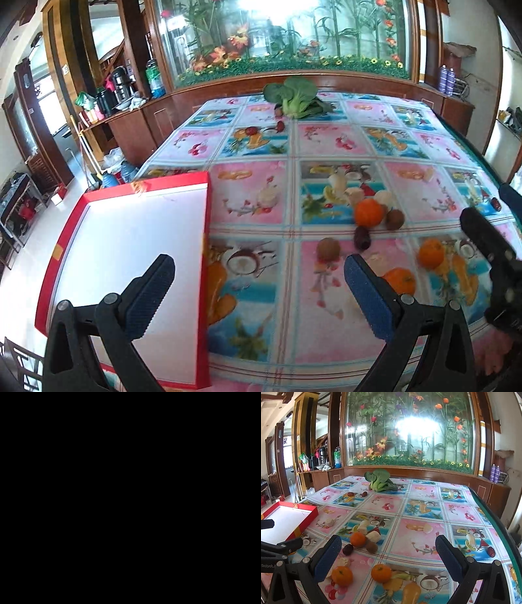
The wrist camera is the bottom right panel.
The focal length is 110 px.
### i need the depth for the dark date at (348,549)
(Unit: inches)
8 inches

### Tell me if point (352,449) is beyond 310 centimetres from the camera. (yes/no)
No

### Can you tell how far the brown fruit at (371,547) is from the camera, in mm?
197 millimetres

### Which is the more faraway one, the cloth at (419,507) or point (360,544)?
The cloth at (419,507)

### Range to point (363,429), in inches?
50 inches

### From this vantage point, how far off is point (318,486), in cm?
153 centimetres

